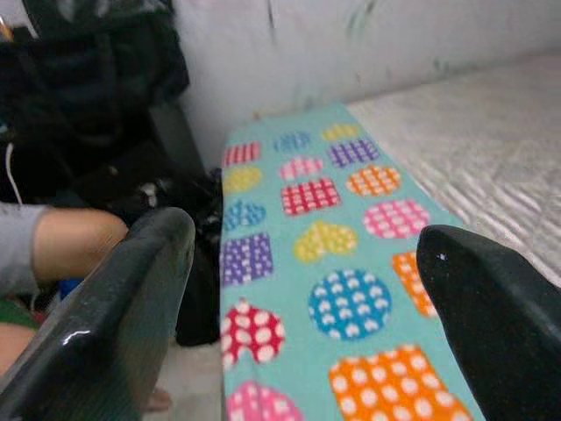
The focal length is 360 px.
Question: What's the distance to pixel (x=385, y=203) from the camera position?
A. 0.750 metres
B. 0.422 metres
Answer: A

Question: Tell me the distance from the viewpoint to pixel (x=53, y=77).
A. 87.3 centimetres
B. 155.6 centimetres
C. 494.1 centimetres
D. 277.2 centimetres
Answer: A

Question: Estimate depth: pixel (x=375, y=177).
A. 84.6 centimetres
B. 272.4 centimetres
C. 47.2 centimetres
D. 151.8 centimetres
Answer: A

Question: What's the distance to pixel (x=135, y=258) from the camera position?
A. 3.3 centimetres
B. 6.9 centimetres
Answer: B

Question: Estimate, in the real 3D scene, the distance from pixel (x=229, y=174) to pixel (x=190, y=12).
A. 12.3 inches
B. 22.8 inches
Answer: B

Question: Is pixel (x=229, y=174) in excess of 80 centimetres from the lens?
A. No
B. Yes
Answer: B

